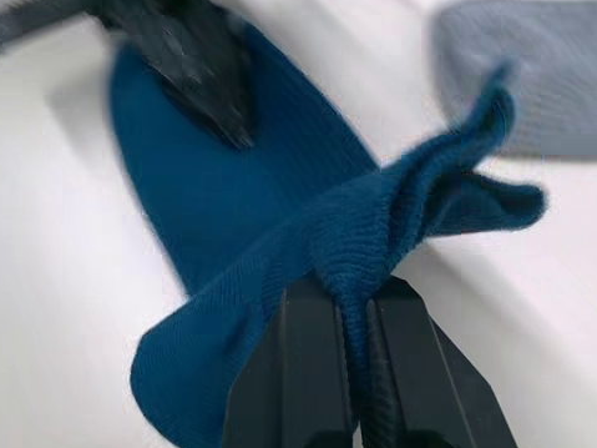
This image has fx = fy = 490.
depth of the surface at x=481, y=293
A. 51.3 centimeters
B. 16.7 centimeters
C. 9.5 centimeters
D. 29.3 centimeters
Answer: B.
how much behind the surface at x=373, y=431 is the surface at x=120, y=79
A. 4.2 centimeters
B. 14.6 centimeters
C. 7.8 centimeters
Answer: B.
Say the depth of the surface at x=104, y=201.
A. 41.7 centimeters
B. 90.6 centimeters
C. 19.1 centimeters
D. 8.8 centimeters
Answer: C.
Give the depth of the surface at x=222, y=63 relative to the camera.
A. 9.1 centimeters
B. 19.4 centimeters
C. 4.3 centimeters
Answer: B.
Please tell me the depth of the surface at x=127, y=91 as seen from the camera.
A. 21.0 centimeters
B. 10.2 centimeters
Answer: A.
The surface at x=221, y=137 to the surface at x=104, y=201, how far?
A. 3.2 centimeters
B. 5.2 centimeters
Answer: B.
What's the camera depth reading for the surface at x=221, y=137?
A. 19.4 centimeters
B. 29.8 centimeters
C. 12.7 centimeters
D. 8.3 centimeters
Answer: A.
